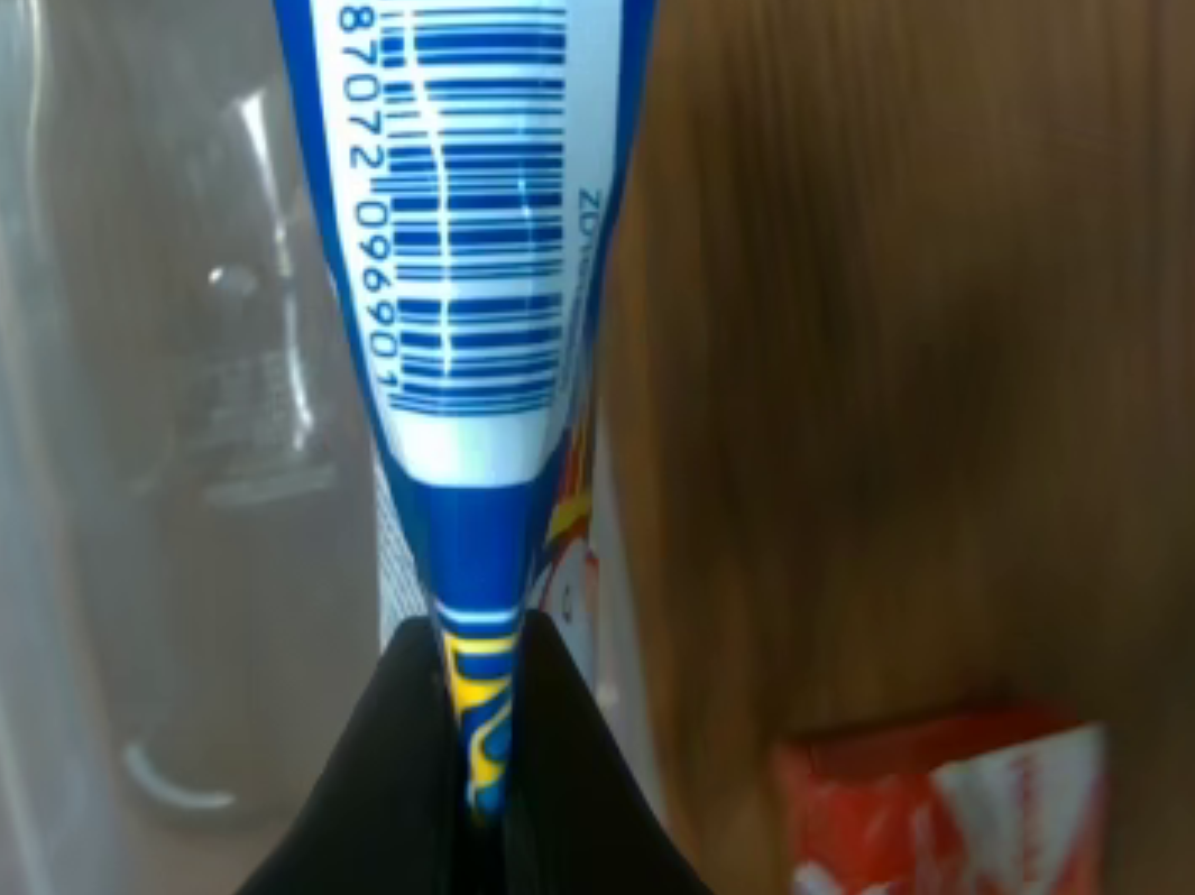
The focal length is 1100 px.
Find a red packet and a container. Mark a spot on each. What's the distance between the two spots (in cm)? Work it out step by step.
Red packet: pixel (944, 809), depth ≈ 30.7 cm
Container: pixel (129, 566), depth ≈ 29.1 cm
Difference across the image ≈ 23.7 cm
Depth difference = 30.7 - 29.1 = 1.6 cm
Straight-line distance = √(difference across the image² + depth difference²) = √(23.7² + 1.6²) = 23.8 cm
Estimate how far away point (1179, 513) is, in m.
0.36
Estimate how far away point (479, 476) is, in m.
0.07
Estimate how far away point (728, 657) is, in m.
0.33
